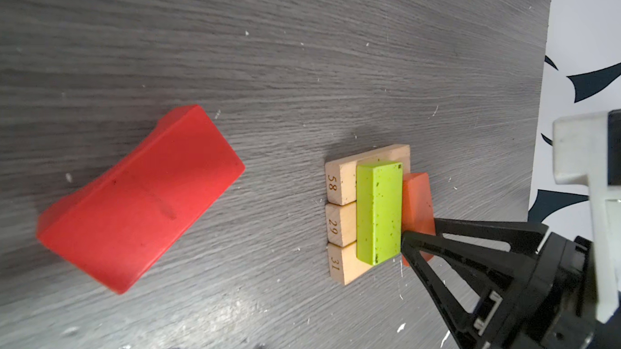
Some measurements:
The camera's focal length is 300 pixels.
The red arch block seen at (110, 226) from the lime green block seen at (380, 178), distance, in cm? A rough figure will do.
14 centimeters
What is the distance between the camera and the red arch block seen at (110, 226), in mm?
95 millimeters
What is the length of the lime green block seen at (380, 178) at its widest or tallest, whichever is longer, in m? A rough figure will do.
0.06 meters
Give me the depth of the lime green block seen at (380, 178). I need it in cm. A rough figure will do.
18 centimeters
